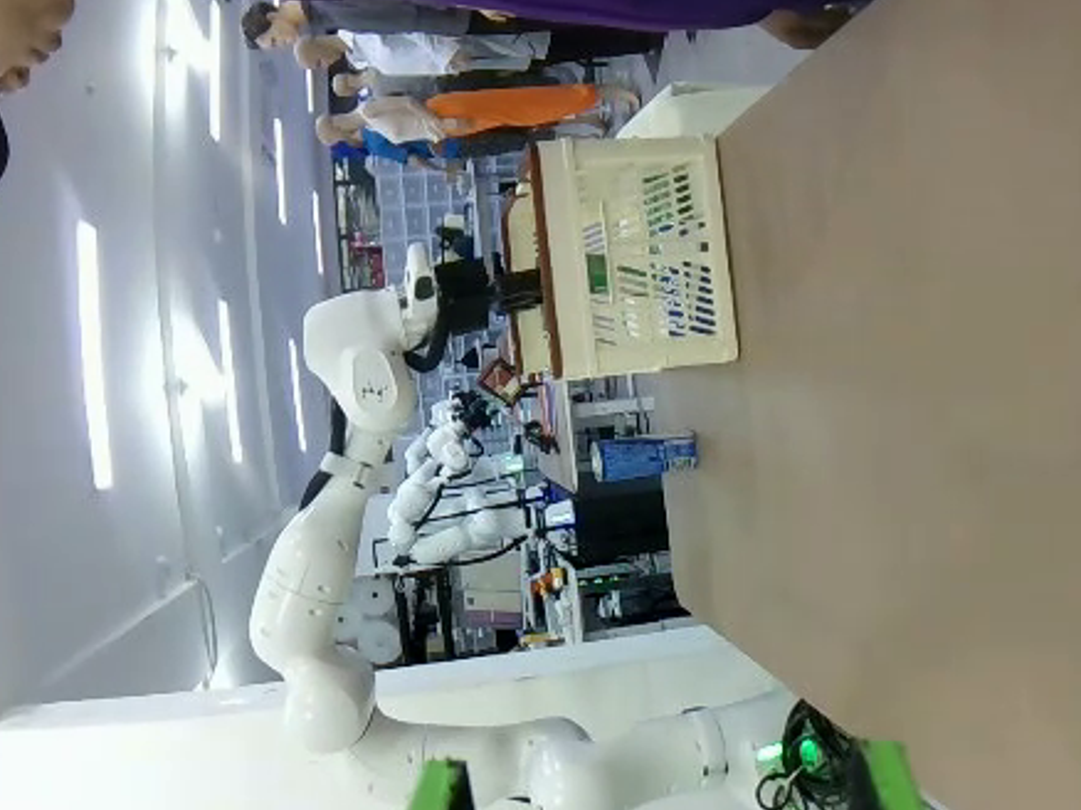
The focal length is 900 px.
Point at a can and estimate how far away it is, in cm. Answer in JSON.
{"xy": [640, 458], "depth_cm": 105.7}
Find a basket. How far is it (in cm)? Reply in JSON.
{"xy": [635, 218], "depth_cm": 85.1}
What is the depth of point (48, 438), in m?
2.360
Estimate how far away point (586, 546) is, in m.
3.122
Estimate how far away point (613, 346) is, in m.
0.875
